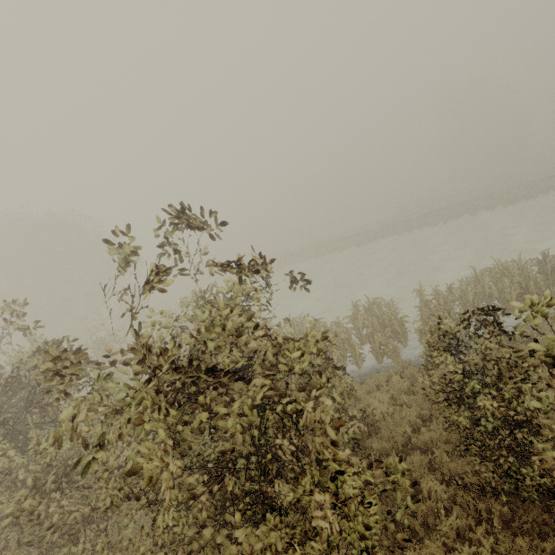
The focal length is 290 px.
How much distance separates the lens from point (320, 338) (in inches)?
167

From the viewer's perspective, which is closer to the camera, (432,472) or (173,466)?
(173,466)

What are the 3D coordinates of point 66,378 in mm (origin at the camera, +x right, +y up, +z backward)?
(-4613, -2219, -6290)

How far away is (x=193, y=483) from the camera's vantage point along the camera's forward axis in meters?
4.29

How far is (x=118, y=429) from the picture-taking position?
8.89 ft

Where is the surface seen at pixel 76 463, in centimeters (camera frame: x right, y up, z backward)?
(-168, -156, -242)

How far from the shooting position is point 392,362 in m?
11.8

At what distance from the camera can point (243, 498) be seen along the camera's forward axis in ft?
12.7

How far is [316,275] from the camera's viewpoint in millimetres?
32519

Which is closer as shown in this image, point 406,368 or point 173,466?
point 173,466

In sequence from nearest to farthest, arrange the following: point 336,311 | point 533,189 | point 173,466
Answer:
point 173,466
point 336,311
point 533,189

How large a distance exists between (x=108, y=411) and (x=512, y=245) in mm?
26009

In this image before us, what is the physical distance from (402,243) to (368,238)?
4.85m

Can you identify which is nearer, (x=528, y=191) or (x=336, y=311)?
(x=336, y=311)

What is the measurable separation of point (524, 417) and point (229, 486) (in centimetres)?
409

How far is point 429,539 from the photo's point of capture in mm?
5826

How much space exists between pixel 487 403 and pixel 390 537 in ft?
8.27

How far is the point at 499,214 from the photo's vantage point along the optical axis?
95.4ft

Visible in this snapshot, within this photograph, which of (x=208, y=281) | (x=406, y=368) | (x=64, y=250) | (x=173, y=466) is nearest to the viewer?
(x=173, y=466)

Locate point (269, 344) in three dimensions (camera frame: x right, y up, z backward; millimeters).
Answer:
(-124, -1048, -4484)
